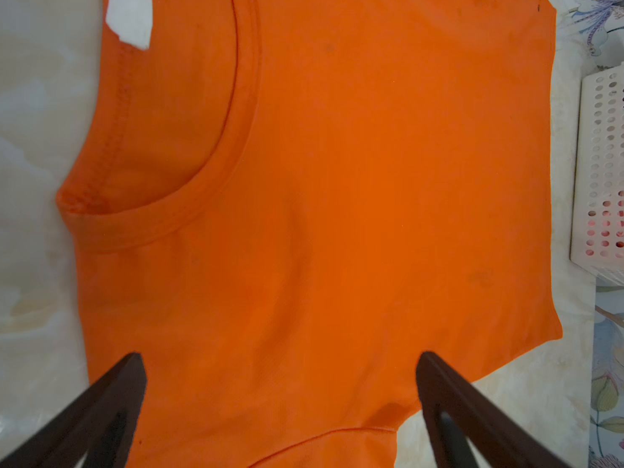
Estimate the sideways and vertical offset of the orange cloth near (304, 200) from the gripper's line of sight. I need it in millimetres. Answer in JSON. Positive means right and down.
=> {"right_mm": 14, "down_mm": -12}
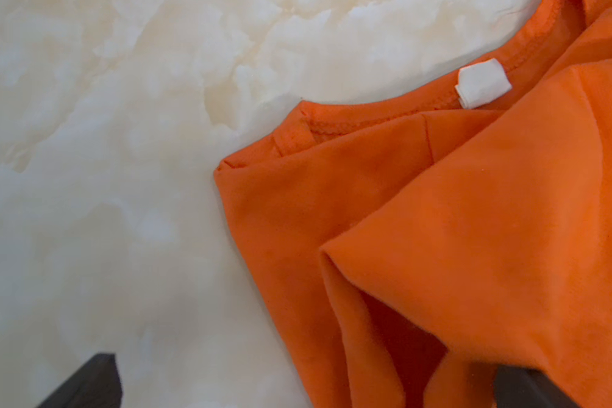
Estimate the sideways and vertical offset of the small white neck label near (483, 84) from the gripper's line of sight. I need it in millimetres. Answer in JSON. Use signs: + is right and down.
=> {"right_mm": 76, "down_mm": -29}
